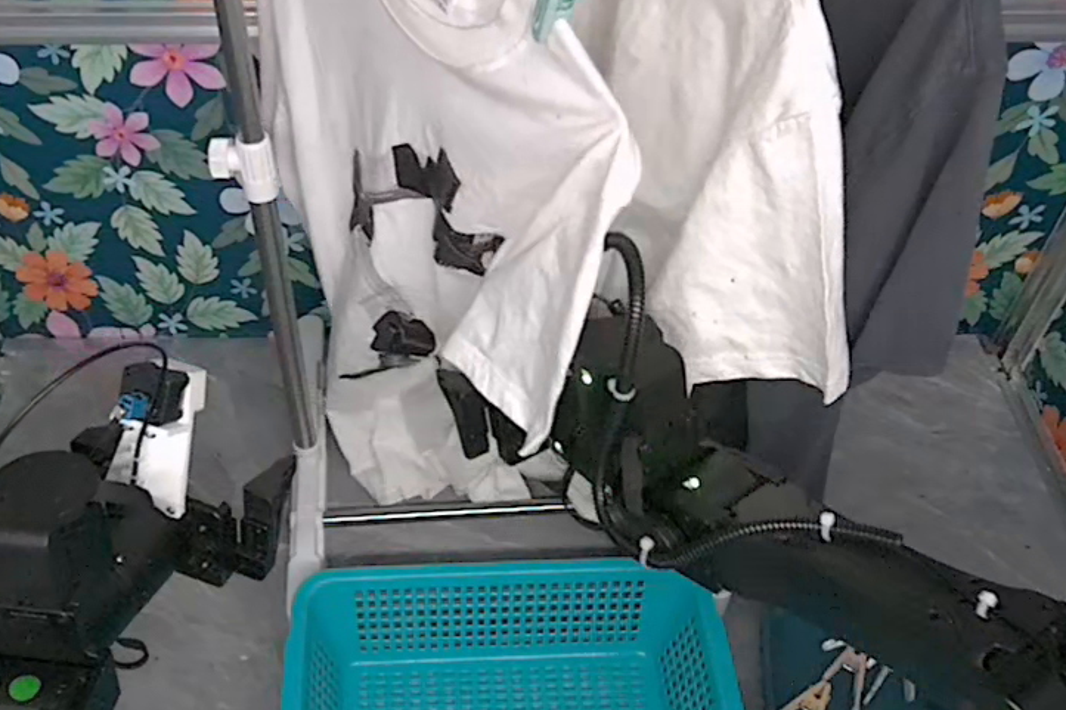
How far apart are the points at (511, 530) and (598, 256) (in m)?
0.47
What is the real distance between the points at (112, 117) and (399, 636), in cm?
56.3
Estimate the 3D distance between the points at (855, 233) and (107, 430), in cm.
48.9
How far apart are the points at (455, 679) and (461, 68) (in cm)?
52.8
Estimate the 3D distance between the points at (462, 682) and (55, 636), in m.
0.47
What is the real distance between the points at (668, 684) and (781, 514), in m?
0.35
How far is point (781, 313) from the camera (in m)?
0.70
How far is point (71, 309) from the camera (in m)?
1.23
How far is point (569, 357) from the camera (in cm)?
67.7
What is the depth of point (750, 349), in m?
0.73
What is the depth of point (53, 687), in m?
0.55
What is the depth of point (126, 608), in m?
0.63
